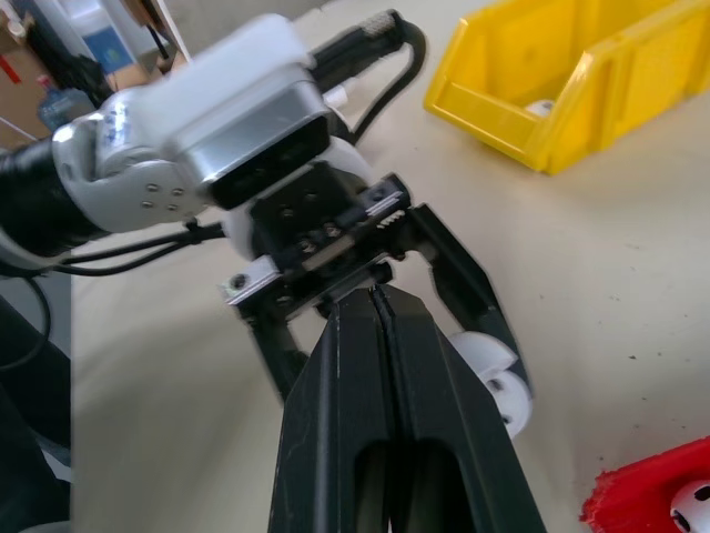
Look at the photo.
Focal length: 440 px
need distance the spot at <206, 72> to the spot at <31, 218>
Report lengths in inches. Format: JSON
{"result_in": 5.9}

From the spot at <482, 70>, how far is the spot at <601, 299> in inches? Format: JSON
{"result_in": 7.5}

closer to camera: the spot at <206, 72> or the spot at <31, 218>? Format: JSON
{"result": "spot at <206, 72>"}

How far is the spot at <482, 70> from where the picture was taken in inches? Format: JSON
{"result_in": 12.1}

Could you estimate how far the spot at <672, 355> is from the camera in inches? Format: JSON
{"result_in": 6.8}

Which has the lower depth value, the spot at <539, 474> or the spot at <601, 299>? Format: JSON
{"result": "spot at <539, 474>"}

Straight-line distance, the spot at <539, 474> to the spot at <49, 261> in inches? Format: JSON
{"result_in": 9.9}

